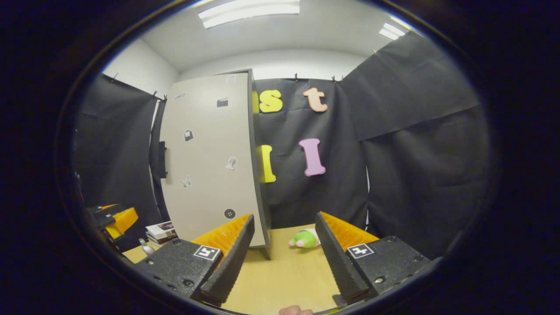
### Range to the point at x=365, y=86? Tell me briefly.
Somewhere near 74.5 cm.

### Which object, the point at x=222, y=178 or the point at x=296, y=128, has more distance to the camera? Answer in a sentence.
The point at x=296, y=128 is further away.

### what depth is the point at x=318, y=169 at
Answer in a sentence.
That's 85.6 cm.

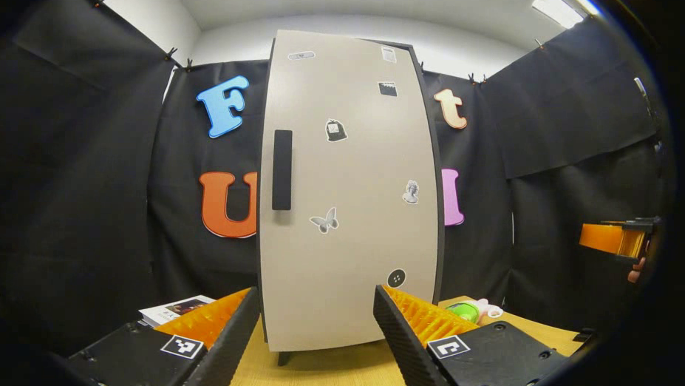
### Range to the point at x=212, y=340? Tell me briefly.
Somewhere near 7.2 cm.

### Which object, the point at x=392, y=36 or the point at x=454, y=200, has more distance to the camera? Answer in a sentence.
The point at x=392, y=36 is further away.

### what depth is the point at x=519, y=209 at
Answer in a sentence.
That's 99.2 cm.

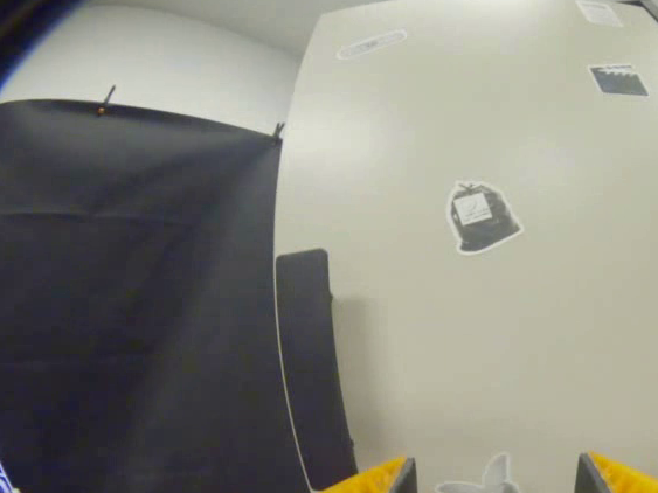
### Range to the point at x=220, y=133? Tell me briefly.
Somewhere near 96.4 cm.

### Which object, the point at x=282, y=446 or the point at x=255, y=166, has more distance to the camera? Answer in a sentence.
The point at x=255, y=166 is further away.

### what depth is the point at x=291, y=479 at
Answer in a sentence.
That's 63.8 cm.

